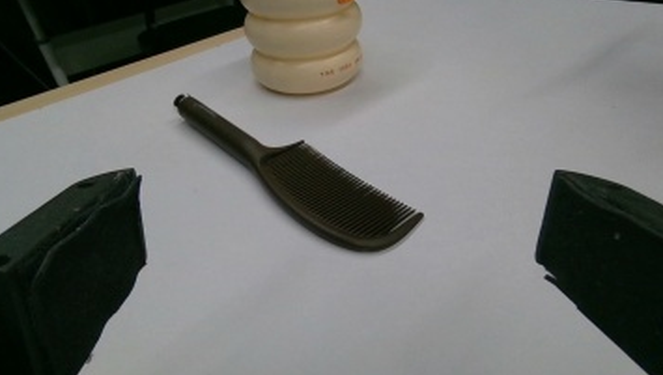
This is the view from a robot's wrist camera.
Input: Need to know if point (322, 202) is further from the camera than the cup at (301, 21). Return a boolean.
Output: False
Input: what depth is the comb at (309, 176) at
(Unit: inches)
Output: The depth is 10.1 in.
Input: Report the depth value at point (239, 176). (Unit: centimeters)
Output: Point (239, 176) sits about 26.6 cm away.
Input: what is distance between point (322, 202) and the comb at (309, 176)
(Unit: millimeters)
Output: Best guess: 26 mm.
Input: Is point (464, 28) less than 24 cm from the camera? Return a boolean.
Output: False
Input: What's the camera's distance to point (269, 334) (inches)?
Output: It's 7.0 in away.
